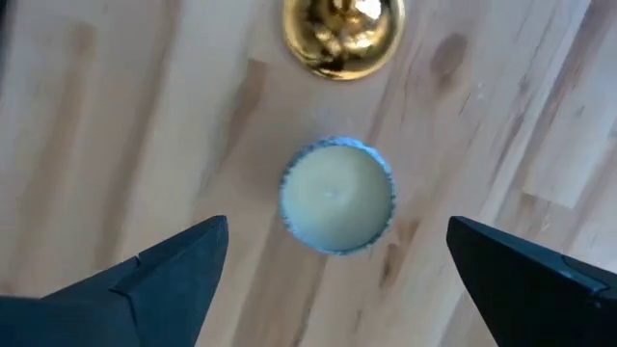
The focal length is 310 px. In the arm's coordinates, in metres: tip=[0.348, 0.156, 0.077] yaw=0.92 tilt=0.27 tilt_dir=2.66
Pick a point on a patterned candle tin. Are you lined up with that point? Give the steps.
Patterned candle tin: pixel (333, 141)
Going straight down, the gripper lands at: (339, 198)
Offset right in the image ≈ -0.004 m
Offset up in the image ≈ 0.031 m
Image right, in the arm's axes = (cos(yaw), sin(yaw)) = (cos(0.92), sin(0.92)) = (0.606, 0.796)
Image up, in the arm's axes = (-sin(yaw), cos(yaw)) = (-0.796, 0.606)
Move = offset right * image right + offset up * image up = -0.004 * (0.606, 0.796) + 0.031 * (-0.796, 0.606) = (-0.027, 0.016) m
New position = tip + move = (0.348, 0.156) + (-0.027, 0.016) = (0.321, 0.172) m
Distance to move = sqrt((-0.027)^2 + 0.016^2) = 0.031 m
Lined up (within 0.02 m)? 0.031 >= 0.02, so no
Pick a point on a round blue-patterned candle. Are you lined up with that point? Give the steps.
Round blue-patterned candle: pixel (337, 183)
Going straight down, the gripper lands at: (339, 198)
Offset right in the image ≈ 0.000 m
Offset up in the image ≈ 0.009 m
Image right, in the arm's axes = (cos(yaw), sin(yaw)) = (cos(0.92), sin(0.92)) = (0.606, 0.796)
Image up, in the arm's axes = (-sin(yaw), cos(yaw)) = (-0.796, 0.606)
Move = offset right * image right + offset up * image up = 0.000 * (0.606, 0.796) + 0.009 * (-0.796, 0.606) = (-0.007, 0.005) m
New position = tip + move = (0.348, 0.156) + (-0.007, 0.005) = (0.341, 0.161) m
Distance to move = sqrt((-0.007)^2 + 0.005^2) = 0.009 m
Lined up (within 0.02 m)? 0.009 < 0.02, so yes
